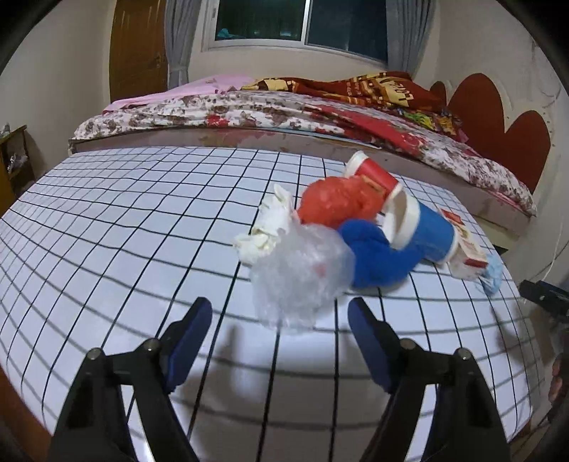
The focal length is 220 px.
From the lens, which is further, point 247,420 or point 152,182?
point 152,182

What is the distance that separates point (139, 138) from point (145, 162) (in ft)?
0.643

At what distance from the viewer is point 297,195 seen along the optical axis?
303 mm

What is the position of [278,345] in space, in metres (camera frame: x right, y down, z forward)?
(0.001, 0.075, 0.147)

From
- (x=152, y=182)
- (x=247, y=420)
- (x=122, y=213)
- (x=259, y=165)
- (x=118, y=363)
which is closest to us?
(x=118, y=363)

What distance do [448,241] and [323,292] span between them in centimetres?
16.6

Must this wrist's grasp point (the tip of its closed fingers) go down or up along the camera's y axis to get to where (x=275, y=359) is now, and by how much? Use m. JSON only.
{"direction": "down", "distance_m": 0.048}

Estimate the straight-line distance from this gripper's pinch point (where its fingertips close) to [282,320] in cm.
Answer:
4.2

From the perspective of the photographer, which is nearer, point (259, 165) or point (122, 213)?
point (122, 213)

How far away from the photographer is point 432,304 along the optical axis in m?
0.177

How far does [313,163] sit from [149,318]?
1.224 feet

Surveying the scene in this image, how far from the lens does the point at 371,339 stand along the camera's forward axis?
0.265 ft

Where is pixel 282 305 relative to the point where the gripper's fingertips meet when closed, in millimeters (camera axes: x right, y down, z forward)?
(3, 11, 23)

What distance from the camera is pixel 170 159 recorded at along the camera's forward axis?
1.233ft

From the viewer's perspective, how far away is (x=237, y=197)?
28.7 centimetres

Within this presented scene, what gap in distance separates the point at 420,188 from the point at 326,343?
0.406 metres

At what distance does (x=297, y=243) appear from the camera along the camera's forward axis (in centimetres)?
14.6

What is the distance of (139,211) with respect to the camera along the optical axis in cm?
24.6

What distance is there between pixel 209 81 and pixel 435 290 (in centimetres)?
166.1

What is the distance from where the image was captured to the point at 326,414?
0.356ft

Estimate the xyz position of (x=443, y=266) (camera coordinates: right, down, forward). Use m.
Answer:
(0.211, 0.031, 0.218)

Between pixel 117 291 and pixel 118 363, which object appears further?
pixel 117 291

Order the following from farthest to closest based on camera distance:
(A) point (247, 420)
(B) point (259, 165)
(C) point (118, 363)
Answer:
(B) point (259, 165) > (A) point (247, 420) > (C) point (118, 363)

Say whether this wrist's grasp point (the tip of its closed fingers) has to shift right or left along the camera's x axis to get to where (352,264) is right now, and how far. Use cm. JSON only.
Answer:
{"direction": "right", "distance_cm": 6.0}

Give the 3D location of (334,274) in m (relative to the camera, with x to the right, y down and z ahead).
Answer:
(0.040, 0.023, 0.150)

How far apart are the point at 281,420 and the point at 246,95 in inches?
22.82

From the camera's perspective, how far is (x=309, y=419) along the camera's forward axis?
10.6 cm
